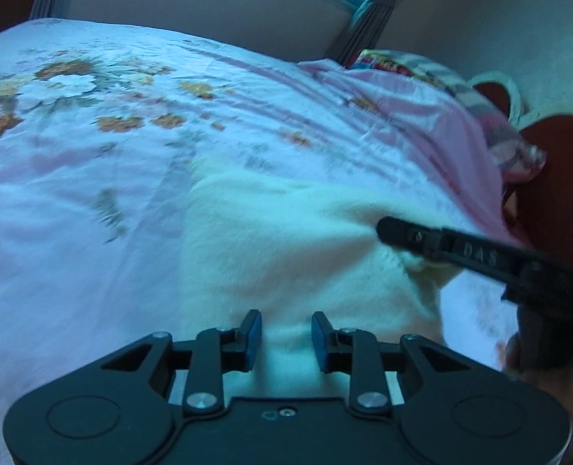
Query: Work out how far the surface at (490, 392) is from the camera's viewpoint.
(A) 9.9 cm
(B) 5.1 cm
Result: B
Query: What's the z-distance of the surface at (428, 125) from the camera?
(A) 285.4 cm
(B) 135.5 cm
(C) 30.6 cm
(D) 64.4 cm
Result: D
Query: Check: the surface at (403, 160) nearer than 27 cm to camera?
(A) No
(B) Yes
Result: A
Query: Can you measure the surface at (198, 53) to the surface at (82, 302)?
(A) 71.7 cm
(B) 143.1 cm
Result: A
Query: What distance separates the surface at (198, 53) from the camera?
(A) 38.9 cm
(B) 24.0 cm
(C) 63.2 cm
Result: C
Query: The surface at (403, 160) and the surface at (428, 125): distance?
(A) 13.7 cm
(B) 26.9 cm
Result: A
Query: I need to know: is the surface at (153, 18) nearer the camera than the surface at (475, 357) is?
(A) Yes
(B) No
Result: B
